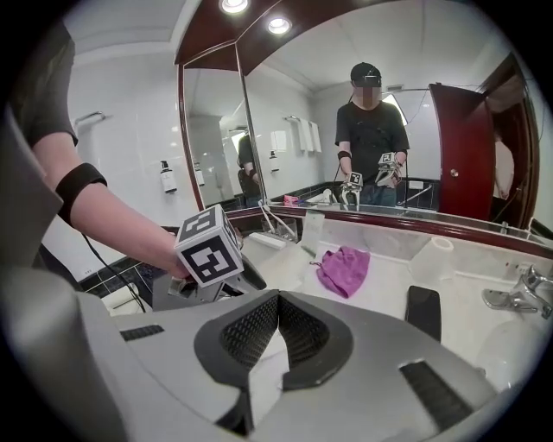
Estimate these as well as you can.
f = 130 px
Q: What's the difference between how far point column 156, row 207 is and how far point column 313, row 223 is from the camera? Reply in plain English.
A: The gap is 0.10 m.
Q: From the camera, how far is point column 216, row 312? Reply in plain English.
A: Around 0.06 m.
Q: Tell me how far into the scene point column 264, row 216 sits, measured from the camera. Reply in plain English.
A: It's 0.62 m away.
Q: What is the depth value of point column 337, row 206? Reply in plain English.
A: 0.46 m.
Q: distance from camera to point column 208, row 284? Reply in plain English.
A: The depth is 0.15 m.
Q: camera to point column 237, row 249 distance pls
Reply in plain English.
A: 0.17 m, roughly.
